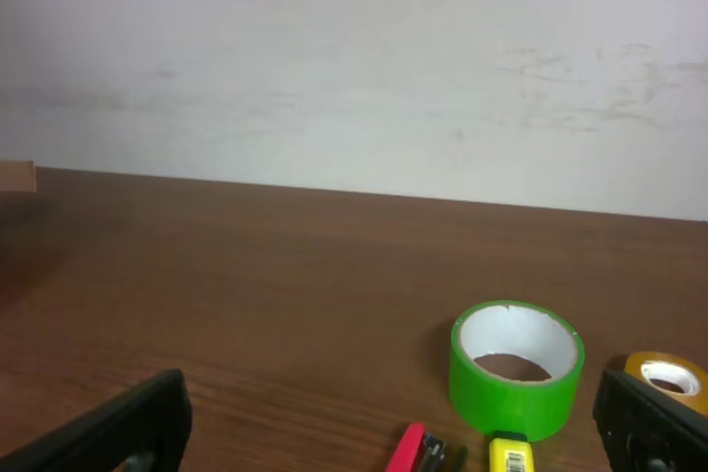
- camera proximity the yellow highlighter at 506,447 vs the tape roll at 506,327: the yellow highlighter
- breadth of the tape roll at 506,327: 7.9 centimetres
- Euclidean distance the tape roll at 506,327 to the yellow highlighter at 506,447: 9.6 centimetres
